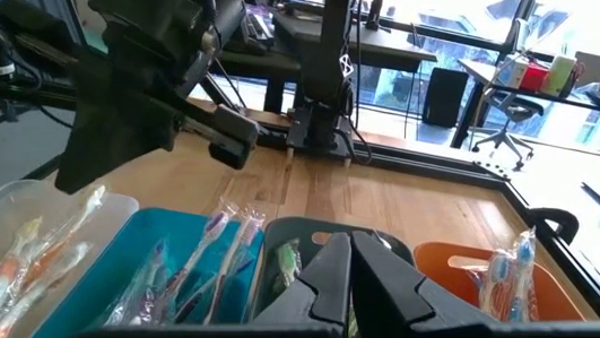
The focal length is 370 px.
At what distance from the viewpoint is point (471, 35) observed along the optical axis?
10.892ft

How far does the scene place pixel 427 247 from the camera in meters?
0.36

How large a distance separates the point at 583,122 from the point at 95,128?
449.6 cm

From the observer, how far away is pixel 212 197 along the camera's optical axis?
0.51m

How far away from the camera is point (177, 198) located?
1.629 feet

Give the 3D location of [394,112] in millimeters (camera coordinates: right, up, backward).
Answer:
(963, 571, -3653)

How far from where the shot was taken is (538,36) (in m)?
3.27

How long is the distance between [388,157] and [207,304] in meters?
0.49

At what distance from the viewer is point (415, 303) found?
0.202 feet

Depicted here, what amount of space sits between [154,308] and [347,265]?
25.5 cm

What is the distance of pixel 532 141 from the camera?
12.130 ft

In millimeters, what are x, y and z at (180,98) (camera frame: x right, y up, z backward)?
(-85, 50, -265)

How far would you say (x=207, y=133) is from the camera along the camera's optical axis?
0.28 m

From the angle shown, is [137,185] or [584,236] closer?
[137,185]

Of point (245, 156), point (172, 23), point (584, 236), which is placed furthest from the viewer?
point (584, 236)

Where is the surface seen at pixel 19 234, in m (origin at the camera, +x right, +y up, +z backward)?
(-0.247, -0.058, -0.328)

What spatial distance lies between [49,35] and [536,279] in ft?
1.52

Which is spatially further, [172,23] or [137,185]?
[137,185]

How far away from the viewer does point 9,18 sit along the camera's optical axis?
9.59 inches

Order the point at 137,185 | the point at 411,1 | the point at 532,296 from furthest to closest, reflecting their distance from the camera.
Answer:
the point at 411,1 > the point at 137,185 > the point at 532,296

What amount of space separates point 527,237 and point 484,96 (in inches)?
96.64

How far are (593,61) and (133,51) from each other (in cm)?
286.9

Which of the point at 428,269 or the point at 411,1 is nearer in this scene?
the point at 428,269
